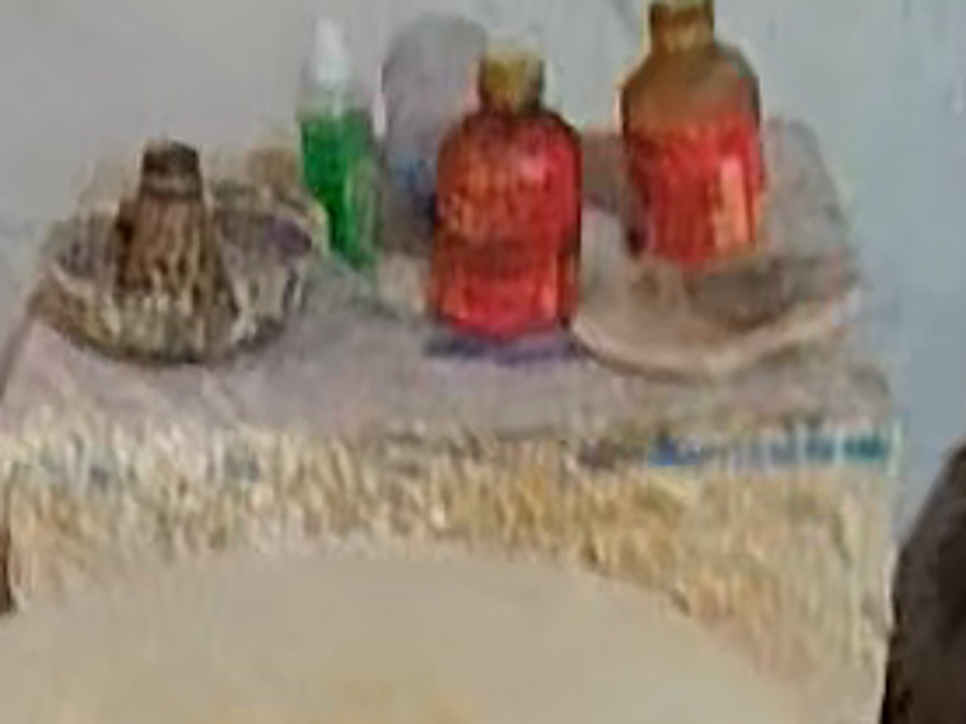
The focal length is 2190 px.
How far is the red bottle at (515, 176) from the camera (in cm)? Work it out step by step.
Edges: (516, 48), (500, 342)
Actual span ≈ 14.0 cm
Span in pixels = √((516 − 500)² + (342 − 48)²) = 294 px
Distance = focal length × actual span / span in pixels = 2190 × 14.0 / 294 = 104.3 cm
